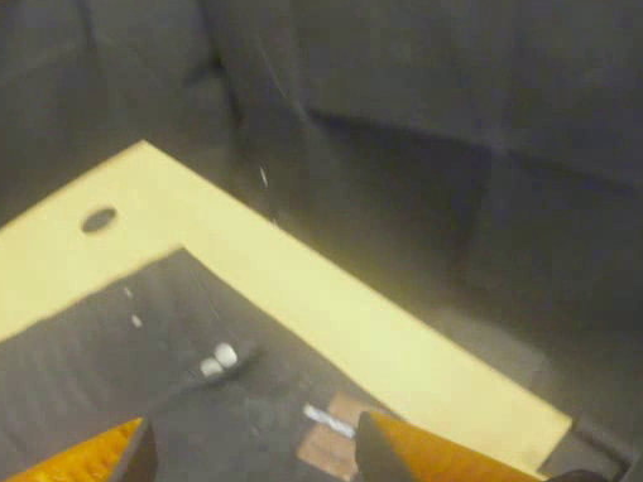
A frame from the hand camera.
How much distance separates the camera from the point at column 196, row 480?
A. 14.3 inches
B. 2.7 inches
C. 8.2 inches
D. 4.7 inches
C. 8.2 inches
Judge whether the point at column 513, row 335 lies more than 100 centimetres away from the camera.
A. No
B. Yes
A. No
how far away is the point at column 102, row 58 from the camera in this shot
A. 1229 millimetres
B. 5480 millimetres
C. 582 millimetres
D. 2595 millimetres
C. 582 millimetres
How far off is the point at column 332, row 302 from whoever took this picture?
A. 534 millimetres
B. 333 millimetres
B. 333 millimetres
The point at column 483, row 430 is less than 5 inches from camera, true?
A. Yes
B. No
B. No
